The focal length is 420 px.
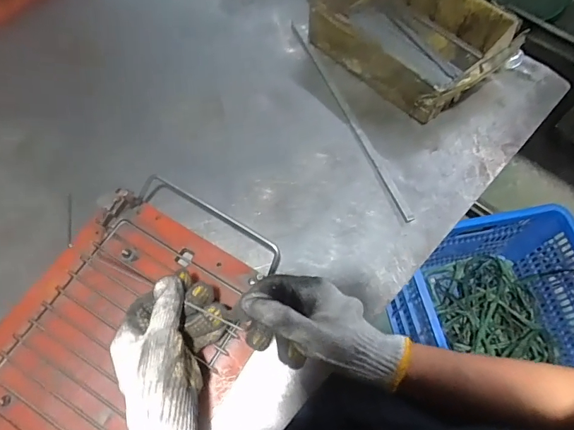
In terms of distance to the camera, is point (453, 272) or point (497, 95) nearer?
point (497, 95)

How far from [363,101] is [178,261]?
32.7 centimetres

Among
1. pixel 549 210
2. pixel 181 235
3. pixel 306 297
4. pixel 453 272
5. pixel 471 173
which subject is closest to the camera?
pixel 306 297

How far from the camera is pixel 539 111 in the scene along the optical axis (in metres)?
0.589

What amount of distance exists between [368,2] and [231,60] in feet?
0.808

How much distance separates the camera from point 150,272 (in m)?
0.474

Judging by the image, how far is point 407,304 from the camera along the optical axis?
3.293 feet

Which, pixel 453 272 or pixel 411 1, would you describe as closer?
pixel 411 1

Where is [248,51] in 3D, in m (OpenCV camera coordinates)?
(-0.054, -0.231, 0.599)

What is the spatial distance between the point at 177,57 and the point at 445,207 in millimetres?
422

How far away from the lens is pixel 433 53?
0.617 meters

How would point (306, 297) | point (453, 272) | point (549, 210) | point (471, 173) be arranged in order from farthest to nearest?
1. point (453, 272)
2. point (549, 210)
3. point (471, 173)
4. point (306, 297)

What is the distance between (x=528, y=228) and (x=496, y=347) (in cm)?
30.5

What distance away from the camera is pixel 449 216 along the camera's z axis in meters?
0.530

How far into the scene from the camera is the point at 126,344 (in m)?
0.360

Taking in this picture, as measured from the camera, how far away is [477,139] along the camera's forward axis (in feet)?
1.871

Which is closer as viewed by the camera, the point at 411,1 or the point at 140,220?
the point at 140,220

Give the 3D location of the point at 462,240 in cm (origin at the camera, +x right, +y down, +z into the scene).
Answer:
(46.9, 6.9, 113.8)

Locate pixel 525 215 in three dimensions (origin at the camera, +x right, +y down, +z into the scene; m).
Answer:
(0.563, 0.001, 1.002)

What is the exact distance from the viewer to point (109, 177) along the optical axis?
0.545 m

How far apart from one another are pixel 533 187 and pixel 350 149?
1027 mm

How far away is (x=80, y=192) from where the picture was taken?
0.532m

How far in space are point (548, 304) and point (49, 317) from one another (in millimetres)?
1135
